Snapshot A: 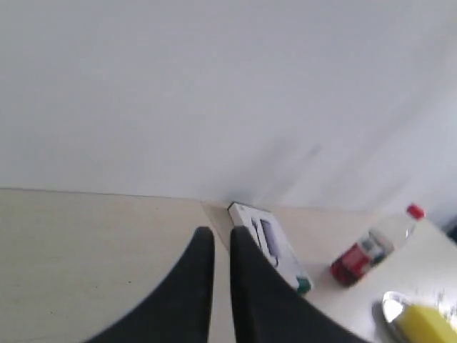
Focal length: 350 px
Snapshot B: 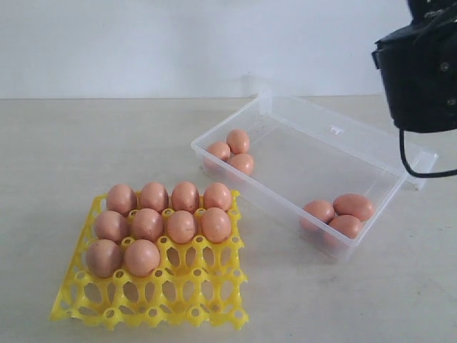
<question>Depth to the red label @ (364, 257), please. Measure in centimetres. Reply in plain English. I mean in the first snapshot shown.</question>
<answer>Depth: 69 centimeters.</answer>
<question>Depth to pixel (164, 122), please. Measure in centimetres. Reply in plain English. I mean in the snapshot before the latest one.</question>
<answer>Maybe 52 centimeters.</answer>
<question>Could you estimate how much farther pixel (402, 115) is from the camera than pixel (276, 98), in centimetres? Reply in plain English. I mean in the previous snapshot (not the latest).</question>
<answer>Pixel (402, 115) is 24 centimeters farther back.</answer>
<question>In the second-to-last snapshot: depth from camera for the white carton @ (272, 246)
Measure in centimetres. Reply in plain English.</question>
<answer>Somewhere near 66 centimeters.</answer>
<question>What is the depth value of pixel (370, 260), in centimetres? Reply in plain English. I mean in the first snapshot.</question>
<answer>Around 69 centimeters.</answer>
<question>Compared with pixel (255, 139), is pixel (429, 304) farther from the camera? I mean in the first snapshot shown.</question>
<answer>yes</answer>
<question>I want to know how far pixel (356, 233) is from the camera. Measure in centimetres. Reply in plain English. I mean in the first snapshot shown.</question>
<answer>Looks like 98 centimeters.</answer>
